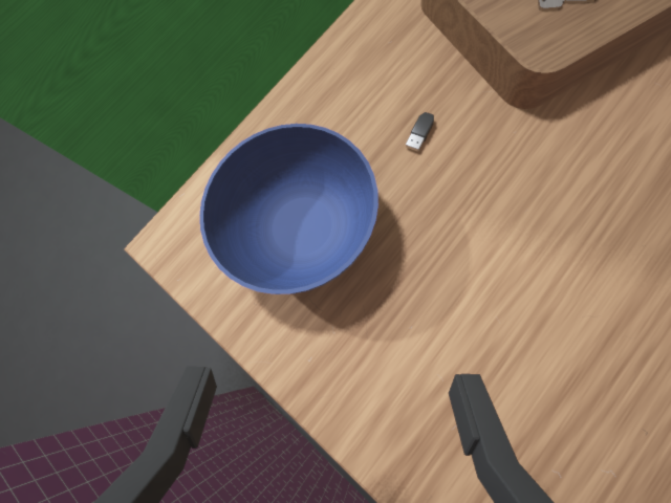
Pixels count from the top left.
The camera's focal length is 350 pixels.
Query: Is the fingertip distance to the plug near (420, 131) shorter than 0.4 m? Return a boolean.
Result: True
Query: Which do the jaws come closer to, the bowl near (288, 209) or pixel (589, 230)?
Result: The bowl near (288, 209) is nearest.
Query: Along the approach direction, how far must the gripper still advance to reach pixel (384, 443), in m?
Result: Around 0.050 m forward.
